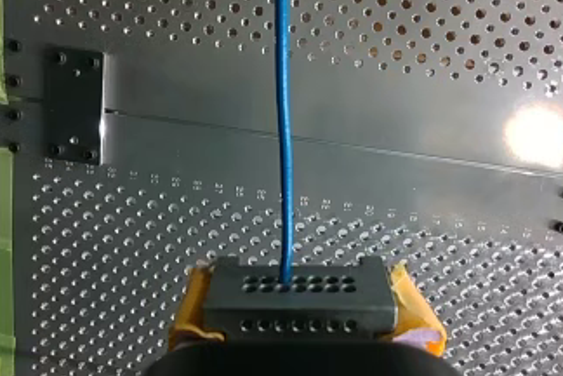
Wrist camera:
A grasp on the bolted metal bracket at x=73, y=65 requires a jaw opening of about 0.052 m.
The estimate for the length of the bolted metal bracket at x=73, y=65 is 0.097 m.
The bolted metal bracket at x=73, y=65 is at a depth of 0.457 m.
